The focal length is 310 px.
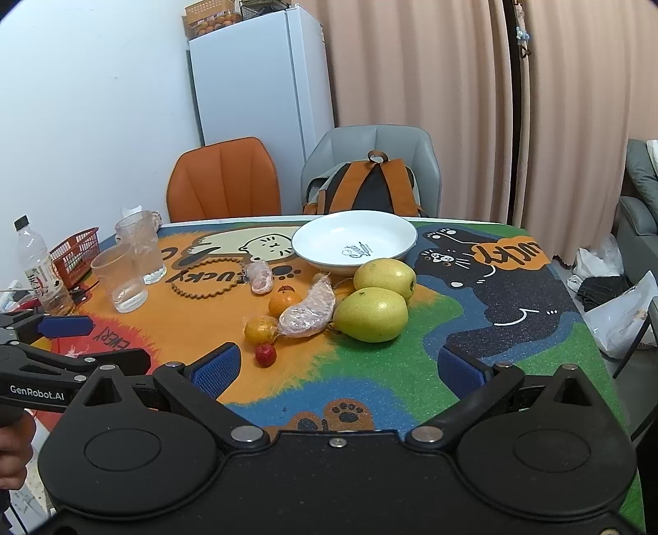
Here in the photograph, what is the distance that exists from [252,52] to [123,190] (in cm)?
76.5

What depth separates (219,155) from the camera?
120.0 cm

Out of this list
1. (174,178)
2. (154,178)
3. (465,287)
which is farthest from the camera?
(174,178)

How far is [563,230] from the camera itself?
1.558 meters

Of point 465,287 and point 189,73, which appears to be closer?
point 465,287

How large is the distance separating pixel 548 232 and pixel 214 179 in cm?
189.1

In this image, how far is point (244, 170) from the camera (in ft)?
3.929

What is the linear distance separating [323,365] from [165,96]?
1304mm

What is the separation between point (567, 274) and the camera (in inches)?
63.18

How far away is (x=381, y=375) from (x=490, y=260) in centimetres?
29.9

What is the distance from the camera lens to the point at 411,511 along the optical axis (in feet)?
0.120

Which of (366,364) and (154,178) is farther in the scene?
(154,178)

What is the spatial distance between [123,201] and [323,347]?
39.29 inches

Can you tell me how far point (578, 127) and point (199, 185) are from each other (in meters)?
2.008

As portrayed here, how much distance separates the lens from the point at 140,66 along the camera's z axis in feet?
2.678

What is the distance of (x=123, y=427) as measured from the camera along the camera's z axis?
0.159 feet

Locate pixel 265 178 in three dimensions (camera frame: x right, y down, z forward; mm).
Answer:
(-294, -374, 1184)

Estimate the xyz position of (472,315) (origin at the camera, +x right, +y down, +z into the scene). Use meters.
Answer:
(0.176, 0.058, 0.372)

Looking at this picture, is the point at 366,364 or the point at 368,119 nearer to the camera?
the point at 366,364

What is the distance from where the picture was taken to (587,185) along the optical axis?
4.432ft

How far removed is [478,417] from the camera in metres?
0.062

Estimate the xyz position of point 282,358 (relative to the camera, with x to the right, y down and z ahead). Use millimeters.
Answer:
(-64, 102, 344)

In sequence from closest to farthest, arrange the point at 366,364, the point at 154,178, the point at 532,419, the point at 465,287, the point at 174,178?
1. the point at 532,419
2. the point at 366,364
3. the point at 465,287
4. the point at 154,178
5. the point at 174,178
